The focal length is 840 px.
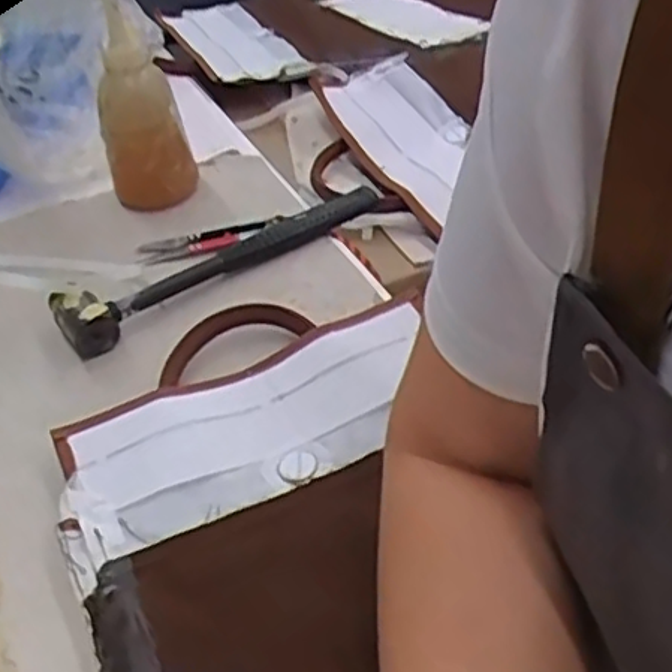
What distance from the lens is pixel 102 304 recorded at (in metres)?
0.532

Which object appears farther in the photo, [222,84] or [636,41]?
[222,84]

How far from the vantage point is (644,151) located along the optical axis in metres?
0.226

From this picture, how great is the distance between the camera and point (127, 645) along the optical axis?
36.7cm

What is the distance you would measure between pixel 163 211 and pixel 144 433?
0.237 meters

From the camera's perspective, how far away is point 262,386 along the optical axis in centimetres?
48.8

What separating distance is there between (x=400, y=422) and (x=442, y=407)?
24mm

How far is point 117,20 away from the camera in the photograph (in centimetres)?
58.4

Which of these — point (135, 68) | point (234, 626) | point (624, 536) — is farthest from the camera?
point (135, 68)

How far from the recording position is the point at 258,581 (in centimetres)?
38.8

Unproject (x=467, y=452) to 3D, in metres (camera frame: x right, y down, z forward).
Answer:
(0.054, 0.048, 0.345)

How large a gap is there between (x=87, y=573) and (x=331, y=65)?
22.30 inches

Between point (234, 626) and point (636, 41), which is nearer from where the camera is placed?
point (636, 41)

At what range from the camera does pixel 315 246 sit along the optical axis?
0.593 m

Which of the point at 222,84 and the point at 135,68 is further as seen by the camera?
the point at 222,84

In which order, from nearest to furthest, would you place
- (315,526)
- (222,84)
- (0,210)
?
(315,526), (0,210), (222,84)

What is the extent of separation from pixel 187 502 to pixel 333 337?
13.5 cm

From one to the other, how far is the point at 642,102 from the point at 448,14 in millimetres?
793

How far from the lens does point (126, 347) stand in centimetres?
54.2

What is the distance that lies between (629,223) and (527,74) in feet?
0.190

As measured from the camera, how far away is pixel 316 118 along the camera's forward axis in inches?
30.20

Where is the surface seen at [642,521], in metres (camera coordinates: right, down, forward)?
(0.086, 0.052, 0.238)

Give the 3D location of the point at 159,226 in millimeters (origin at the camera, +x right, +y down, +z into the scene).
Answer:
(-132, -81, 629)
